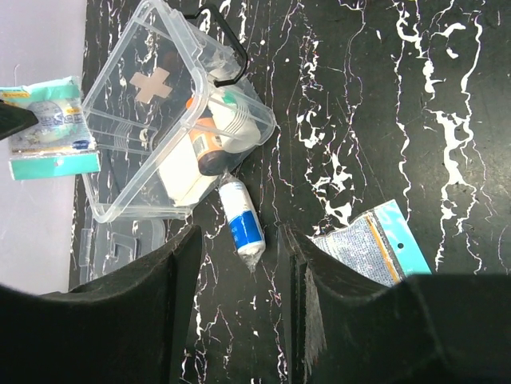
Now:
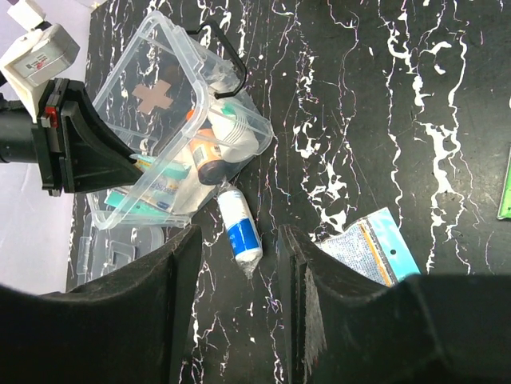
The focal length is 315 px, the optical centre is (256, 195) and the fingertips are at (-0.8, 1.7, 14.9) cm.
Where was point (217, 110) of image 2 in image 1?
[217, 99]
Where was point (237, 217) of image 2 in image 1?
[239, 209]
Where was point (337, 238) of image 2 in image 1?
[342, 231]
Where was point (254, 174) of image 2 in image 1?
[256, 164]
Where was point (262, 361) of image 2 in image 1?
[265, 354]
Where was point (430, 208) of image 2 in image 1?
[440, 200]
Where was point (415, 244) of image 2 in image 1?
[424, 237]
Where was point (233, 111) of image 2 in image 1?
[234, 100]
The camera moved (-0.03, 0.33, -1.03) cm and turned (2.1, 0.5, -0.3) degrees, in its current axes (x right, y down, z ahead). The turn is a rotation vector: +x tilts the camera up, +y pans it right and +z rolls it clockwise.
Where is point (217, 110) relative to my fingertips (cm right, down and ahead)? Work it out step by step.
Match in image 1: (217, 99)
Lens distortion: small
Corrected for the turn = (217, 99) rotated by (-2.1, -0.5, 0.3) degrees = (215, 111)
Disparity in x = 215 − 217 = -2 px, too small to triangulate
Depth ≈ 30.0 cm
Right of the camera = (x − centre x) × depth ÷ focal length = (217 − 256) × 30.0 ÷ 315 = -3.7 cm
Down from the camera = (y − centre y) × depth ÷ focal length = (110 − 195) × 30.0 ÷ 315 = -8.1 cm
From the fingertips = (right, down, depth) − fingertips = (-3.7, -8.1, 30.0) − (-0.8, 1.7, 14.9) = (-2.9, -9.8, 15.1) cm
Between the fingers? no
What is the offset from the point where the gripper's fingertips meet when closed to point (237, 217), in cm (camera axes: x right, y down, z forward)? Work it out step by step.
Match in image 1: (239, 209)
Lens distortion: small
Corrected for the turn = (239, 209) rotated by (-2.1, -0.5, 0.3) degrees = (236, 221)
Disparity in y = 221 − 217 = 4 px, too small to triangulate
Depth ≈ 36.2 cm
Right of the camera = (x − centre x) × depth ÷ focal length = (237 − 256) × 36.2 ÷ 315 = -2.2 cm
Down from the camera = (y − centre y) × depth ÷ focal length = (217 − 195) × 36.2 ÷ 315 = 2.5 cm
From the fingertips = (right, down, depth) − fingertips = (-2.2, 2.5, 36.2) − (-0.8, 1.7, 14.9) = (-1.4, 0.8, 21.3) cm
Between the fingers? no
